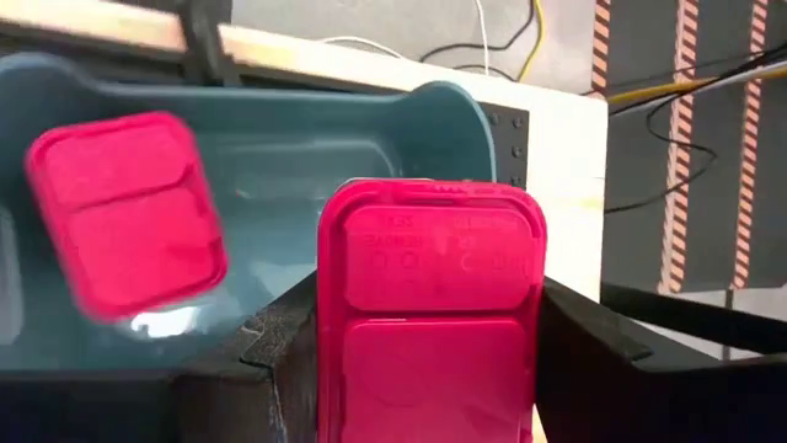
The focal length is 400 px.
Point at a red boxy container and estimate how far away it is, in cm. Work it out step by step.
Position in the image: (116, 176)
Opposite edges: (99, 122), (157, 305)
Apparent size = √((157 - 99)² + (305 - 122)²) = 192 px
Physical size ≈ 7.0 cm
Distance = focal length · physical size / apparent size = 400 · 7.0 / 192 = 14.6 cm
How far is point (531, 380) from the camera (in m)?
0.086
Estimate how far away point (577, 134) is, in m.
0.354
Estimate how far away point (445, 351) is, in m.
0.084
